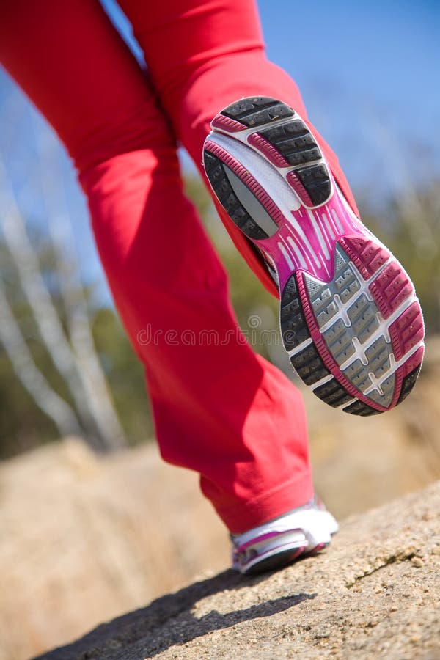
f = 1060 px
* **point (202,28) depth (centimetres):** 86.9
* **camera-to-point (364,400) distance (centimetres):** 78.9
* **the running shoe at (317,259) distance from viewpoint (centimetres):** 79.6
